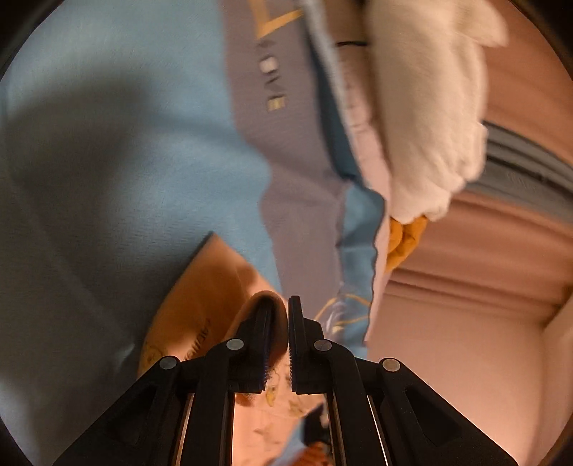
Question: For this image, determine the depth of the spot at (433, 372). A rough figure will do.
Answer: 1003mm.

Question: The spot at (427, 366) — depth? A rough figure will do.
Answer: 1047mm.

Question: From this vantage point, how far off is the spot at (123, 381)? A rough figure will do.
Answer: 76mm.

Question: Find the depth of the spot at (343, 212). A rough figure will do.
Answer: 306mm.

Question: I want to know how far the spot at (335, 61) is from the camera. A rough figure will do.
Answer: 178mm.

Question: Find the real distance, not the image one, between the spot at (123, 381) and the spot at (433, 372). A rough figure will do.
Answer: 1566mm.

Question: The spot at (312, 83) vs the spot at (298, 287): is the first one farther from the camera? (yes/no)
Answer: No.

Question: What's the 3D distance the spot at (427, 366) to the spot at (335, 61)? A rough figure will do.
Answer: 1563mm.

